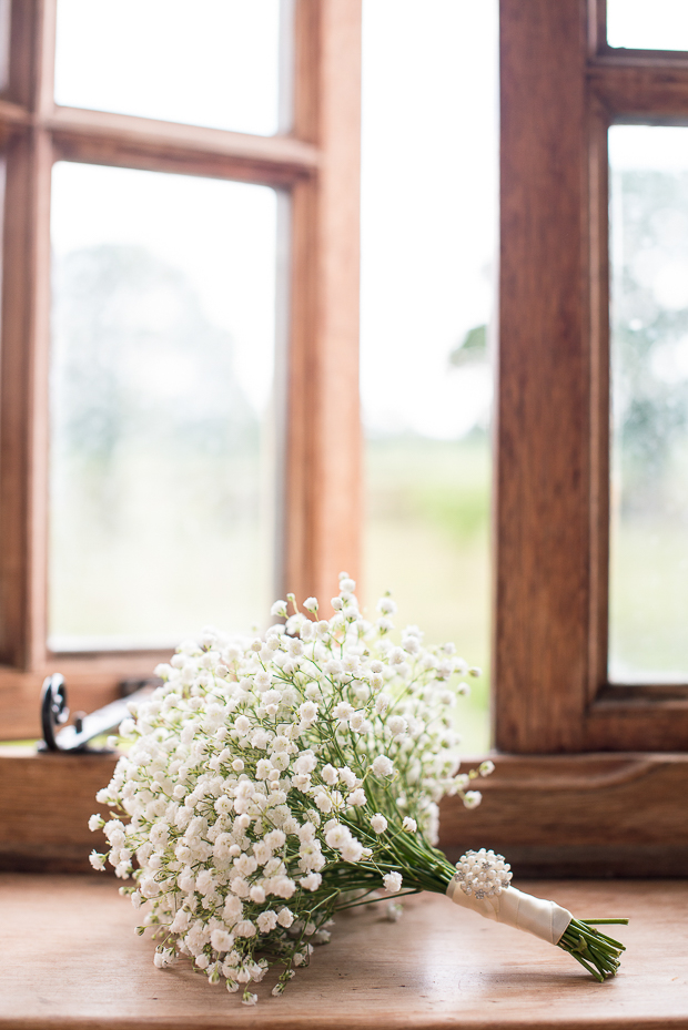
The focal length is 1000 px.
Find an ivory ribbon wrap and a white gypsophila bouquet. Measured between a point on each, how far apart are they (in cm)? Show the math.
Ivory ribbon wrap: at (517, 911), depth ≈ 57.4 cm
White gypsophila bouquet: at (302, 795), depth ≈ 56.3 cm
Offset in the image plane ≈ 14.2 cm
Depth offset = 57.4 − 56.3 = 1.1 cm
Total distance = √(offset in the image plane² + depth offset²) = √(14.2² + 1.1²) = 14.2 cm
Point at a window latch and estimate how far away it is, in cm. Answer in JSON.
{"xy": [81, 719], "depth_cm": 71.7}
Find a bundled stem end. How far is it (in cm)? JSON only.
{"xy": [594, 947], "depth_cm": 57.1}
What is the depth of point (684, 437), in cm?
76.6
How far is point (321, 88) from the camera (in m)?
0.815
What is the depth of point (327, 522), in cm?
81.7
